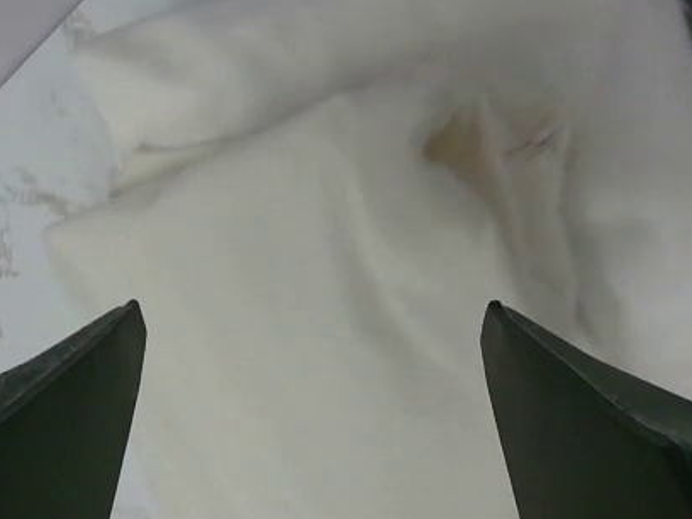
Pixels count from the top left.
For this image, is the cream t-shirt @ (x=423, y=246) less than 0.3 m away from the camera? Yep
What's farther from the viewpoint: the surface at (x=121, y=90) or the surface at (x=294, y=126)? The surface at (x=121, y=90) is further.
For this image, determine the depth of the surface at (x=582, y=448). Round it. Estimated at 0.10 m.
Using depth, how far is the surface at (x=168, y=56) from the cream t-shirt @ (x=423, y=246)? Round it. approx 0.15 m
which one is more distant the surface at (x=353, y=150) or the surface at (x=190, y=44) The surface at (x=190, y=44).
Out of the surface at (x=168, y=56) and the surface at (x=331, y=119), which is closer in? The surface at (x=331, y=119) is nearer the lens.
